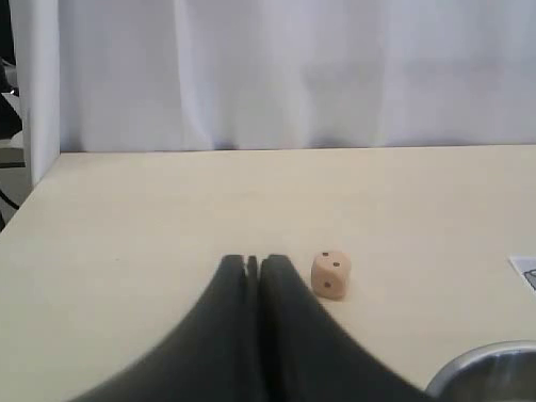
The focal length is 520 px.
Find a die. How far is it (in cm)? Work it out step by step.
Pixel: (330, 271)
Opposite edges: (326, 296), (334, 250)
Size in the image = sqrt((334 - 326)**2 + (296 - 250)**2) = 47 px
Physical size ~ 3.8 cm
Distance from the camera = focal length * physical size / size in the image = 520 * 3.8 / 47 = 42.0 cm
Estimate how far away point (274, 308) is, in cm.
9.0
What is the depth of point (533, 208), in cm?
55.6
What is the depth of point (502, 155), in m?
0.671
